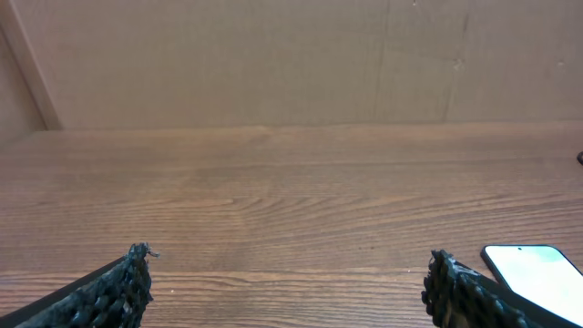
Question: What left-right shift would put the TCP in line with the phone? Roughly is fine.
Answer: Right: 24 centimetres

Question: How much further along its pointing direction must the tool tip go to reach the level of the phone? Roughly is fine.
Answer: Approximately 14 centimetres

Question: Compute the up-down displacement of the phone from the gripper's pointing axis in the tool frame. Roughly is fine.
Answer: Down: 15 centimetres

